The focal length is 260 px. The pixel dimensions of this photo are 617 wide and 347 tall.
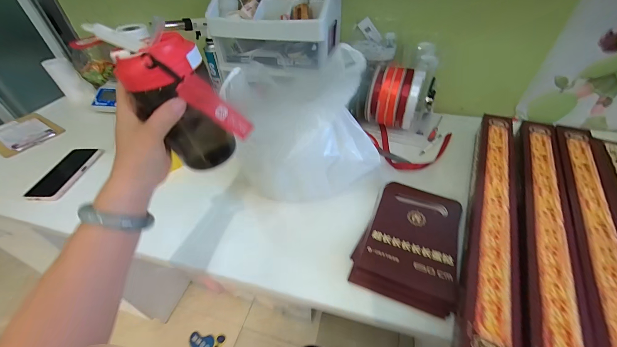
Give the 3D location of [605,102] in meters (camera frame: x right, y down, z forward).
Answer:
(0.725, -0.174, 0.641)

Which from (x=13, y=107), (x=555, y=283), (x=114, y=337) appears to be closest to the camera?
(x=555, y=283)

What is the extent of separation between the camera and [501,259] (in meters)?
0.368

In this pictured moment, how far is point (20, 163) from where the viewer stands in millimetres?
819

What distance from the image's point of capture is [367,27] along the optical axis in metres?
0.673

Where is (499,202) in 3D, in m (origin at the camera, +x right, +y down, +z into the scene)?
(0.321, 0.049, 0.441)

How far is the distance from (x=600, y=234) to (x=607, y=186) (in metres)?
0.127

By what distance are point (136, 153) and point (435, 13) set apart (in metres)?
0.740

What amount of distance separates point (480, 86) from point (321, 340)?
1039mm

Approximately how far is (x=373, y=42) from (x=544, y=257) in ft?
1.813

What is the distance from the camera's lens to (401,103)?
59.7 cm

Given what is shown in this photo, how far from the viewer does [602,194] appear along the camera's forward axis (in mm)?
437

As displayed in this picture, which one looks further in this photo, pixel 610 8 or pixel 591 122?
pixel 591 122

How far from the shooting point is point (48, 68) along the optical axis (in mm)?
897

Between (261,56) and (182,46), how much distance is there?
1.272ft

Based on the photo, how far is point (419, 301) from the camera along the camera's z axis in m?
0.380

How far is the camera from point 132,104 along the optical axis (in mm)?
286

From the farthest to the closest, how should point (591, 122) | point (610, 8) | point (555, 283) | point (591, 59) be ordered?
point (591, 122) > point (591, 59) > point (610, 8) > point (555, 283)

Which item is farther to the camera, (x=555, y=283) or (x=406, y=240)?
(x=406, y=240)

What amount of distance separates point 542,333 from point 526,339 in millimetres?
22

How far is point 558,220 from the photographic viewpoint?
0.410 metres

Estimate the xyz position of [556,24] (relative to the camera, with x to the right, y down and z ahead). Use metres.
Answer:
(0.533, -0.320, 0.563)

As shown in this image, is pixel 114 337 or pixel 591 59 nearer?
pixel 591 59
